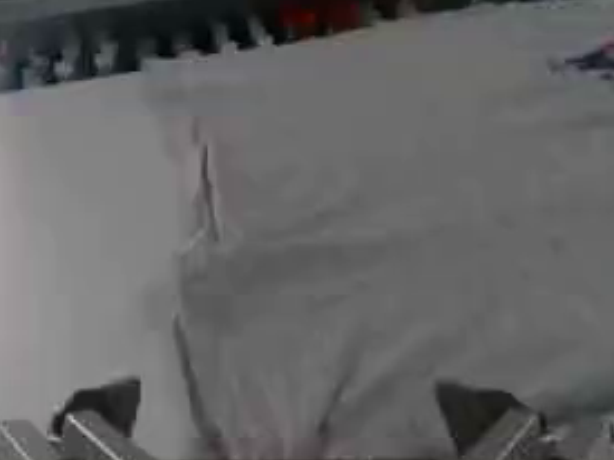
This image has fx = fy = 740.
- I'd like the distance from the camera to the grey shirt at pixel column 579, row 217. (in centimeters)
- around 32.9 cm
- Distance of point column 603, row 61 from the lens? (in centimeters)
- around 49.6 cm
- Let me know the depth of point column 595, row 63. (in centimeters)
- around 49.4 cm
- checking depth order, point column 59, row 278 or point column 603, row 340 nearer the camera?
- point column 603, row 340
- Camera distance of point column 461, row 376? (in centimeters)
- around 24.9 cm
